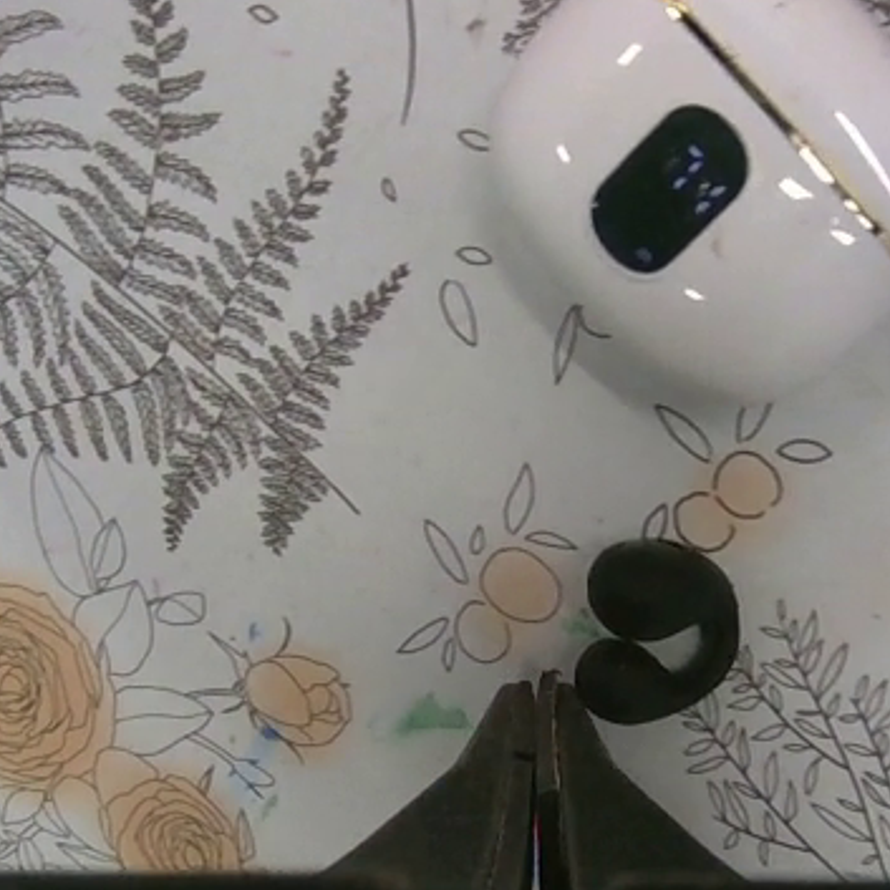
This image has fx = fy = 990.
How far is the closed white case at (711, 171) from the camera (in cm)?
10.7
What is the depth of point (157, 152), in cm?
15.0
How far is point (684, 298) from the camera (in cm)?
11.4
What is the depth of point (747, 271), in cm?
11.1
